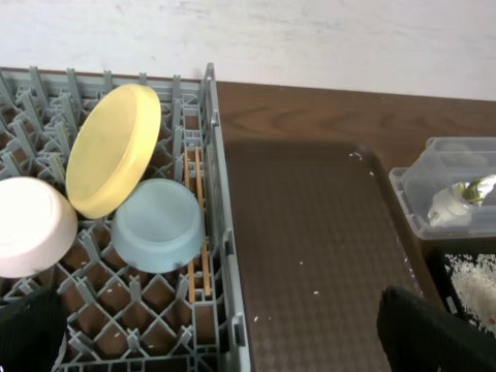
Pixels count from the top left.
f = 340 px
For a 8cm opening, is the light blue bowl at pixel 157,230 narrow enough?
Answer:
no
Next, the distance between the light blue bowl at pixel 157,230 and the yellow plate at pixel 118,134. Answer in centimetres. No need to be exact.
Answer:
12cm
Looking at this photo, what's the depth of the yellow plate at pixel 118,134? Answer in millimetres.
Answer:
397mm
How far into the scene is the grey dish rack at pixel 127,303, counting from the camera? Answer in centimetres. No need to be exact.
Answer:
42cm
